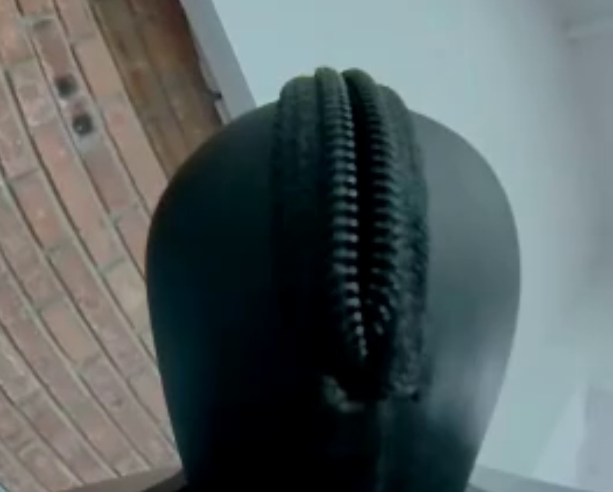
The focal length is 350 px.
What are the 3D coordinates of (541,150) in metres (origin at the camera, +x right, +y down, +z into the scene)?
(0.841, -0.362, 1.127)

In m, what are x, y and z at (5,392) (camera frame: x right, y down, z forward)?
(-0.484, 0.221, 0.431)

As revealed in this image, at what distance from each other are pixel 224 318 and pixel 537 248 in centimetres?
133.2

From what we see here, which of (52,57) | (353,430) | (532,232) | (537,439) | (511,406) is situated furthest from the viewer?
(532,232)

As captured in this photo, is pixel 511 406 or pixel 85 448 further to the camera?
pixel 511 406

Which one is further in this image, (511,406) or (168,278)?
(511,406)

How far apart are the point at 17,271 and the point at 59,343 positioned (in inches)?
5.21

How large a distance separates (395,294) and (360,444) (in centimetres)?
2.5

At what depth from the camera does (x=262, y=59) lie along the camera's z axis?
55.9 centimetres

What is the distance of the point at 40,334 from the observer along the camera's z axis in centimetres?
47.0

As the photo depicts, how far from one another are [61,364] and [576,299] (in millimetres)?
1804

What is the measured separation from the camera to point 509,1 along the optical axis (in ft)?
3.412

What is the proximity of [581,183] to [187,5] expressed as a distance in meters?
1.676

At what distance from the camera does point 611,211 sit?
1.554 meters

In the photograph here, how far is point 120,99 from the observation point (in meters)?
0.540

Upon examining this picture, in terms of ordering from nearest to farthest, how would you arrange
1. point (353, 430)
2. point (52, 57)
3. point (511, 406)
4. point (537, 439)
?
point (353, 430) → point (52, 57) → point (537, 439) → point (511, 406)

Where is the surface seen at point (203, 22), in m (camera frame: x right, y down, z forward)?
(-0.172, -0.384, 0.546)

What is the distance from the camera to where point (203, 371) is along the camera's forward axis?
5.8 cm

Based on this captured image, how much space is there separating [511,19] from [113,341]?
1.495 metres

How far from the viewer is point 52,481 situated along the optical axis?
0.455 meters

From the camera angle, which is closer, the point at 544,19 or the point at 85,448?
the point at 85,448

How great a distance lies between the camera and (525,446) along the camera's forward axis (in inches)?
31.89

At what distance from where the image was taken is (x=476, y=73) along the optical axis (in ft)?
2.960
